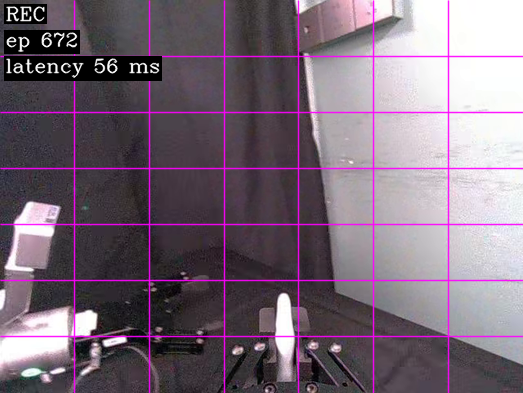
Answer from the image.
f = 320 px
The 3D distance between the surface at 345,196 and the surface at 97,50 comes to 68.9cm.
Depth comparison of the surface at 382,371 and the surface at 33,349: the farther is the surface at 382,371.
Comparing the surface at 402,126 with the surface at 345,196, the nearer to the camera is the surface at 402,126.
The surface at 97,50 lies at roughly 68.2cm from the camera.
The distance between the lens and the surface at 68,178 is 69.1cm.
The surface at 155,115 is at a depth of 77.1cm.
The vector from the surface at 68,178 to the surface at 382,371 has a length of 68.9cm.
